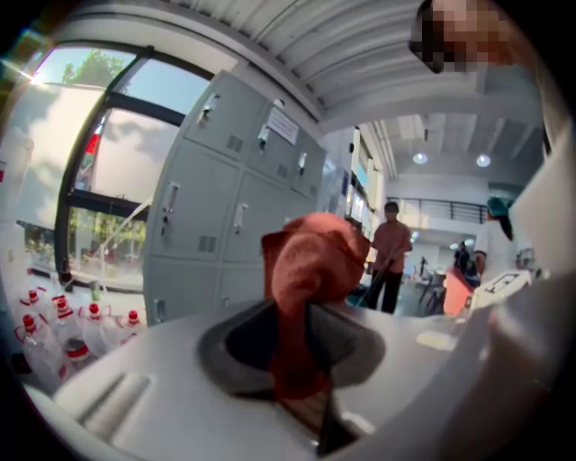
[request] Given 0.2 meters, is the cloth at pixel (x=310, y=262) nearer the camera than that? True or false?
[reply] true
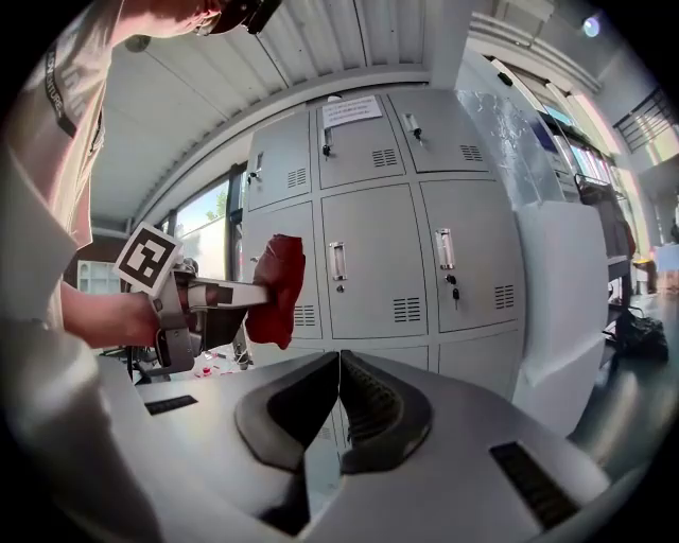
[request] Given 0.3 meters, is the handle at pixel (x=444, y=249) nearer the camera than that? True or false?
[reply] false
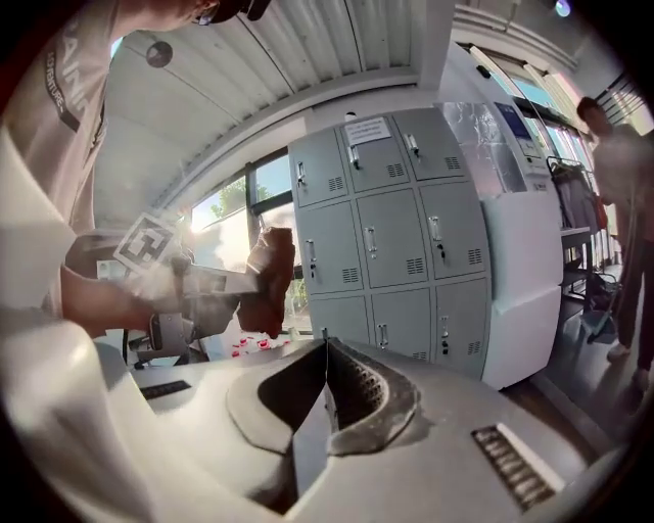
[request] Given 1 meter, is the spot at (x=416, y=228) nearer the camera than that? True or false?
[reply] true
